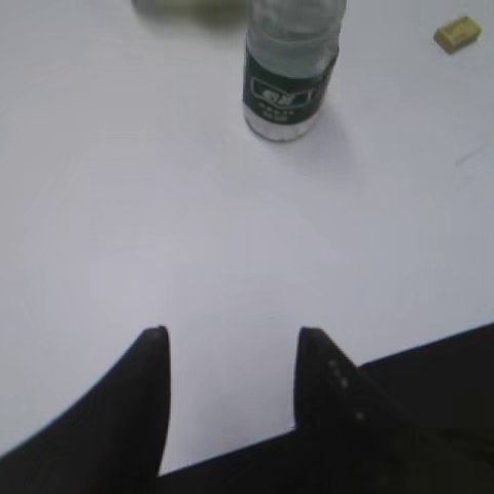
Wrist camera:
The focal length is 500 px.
How long is it, the yellow eraser located at column 462, row 31? Report lengths in cm.

The estimated length of the yellow eraser located at column 462, row 31 is 3.5 cm.

Along the viewing direction, how far away is the bottle located at column 293, row 35? Report lengths in cm.

The estimated depth of the bottle located at column 293, row 35 from the camera is 29.7 cm.

To pick up the yellow eraser located at column 462, row 31, how wide is it across? Report lengths in cm.

Side to side, the width of the yellow eraser located at column 462, row 31 is about 2.3 cm.

For this image, determine the depth of the yellow eraser located at column 462, row 31. Report lengths in cm.

The depth of the yellow eraser located at column 462, row 31 is 42.5 cm.

How far are the yellow eraser located at column 462, row 31 and the bottle located at column 293, row 35 from each other? Report lengths in cm.

In the real scene, the yellow eraser located at column 462, row 31 and the bottle located at column 293, row 35 are separated by 21.0 cm, point to point.

